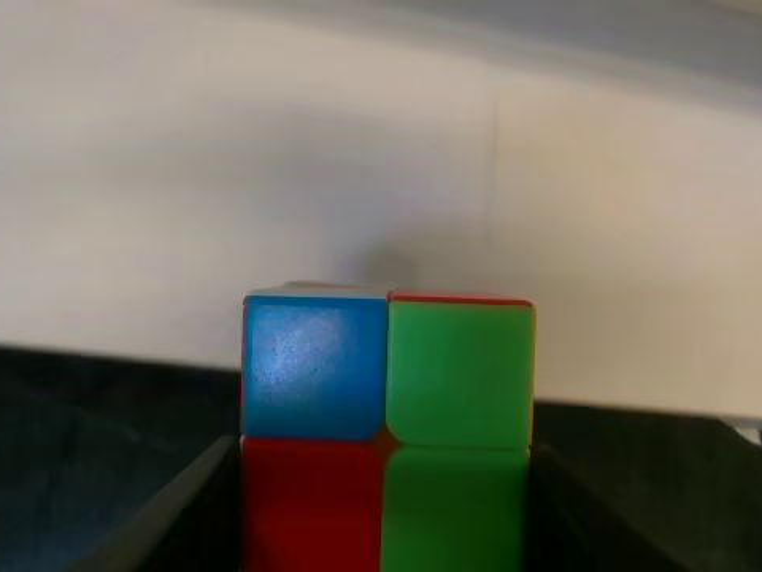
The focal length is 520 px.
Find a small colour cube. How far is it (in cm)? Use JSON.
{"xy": [313, 482], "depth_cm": 8.5}
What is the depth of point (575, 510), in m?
0.069
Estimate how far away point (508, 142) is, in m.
0.249
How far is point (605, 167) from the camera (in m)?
0.259
